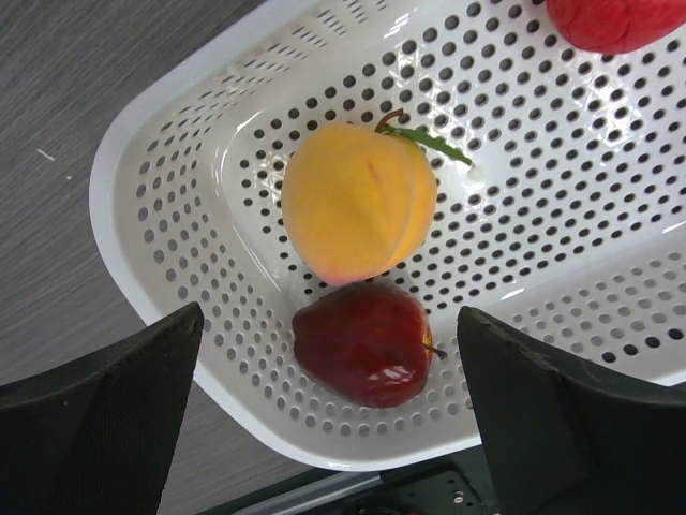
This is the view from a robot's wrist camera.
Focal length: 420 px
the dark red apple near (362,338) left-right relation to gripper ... right
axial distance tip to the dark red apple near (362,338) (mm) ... 34
